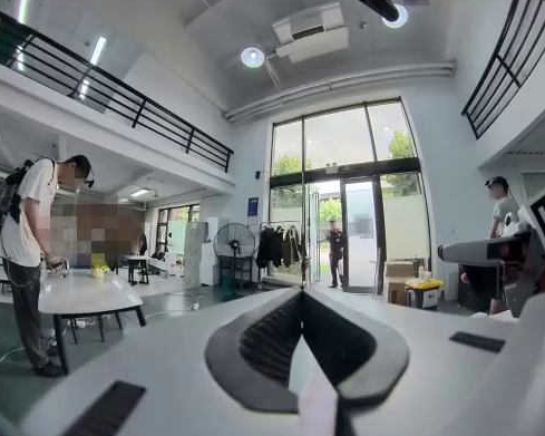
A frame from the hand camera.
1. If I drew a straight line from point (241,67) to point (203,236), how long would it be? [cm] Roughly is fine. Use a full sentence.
A string stretched from point (241,67) to point (203,236) would measure 495 centimeters.
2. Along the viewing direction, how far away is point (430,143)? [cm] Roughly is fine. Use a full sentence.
Point (430,143) appears at a camera distance of 235 centimeters.
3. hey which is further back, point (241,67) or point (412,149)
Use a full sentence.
Ranking point (241,67) and point (412,149) by depth, the farther comes out as point (241,67).
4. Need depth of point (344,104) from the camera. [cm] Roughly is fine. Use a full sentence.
From the viewpoint of this photo, point (344,104) is 355 centimeters away.
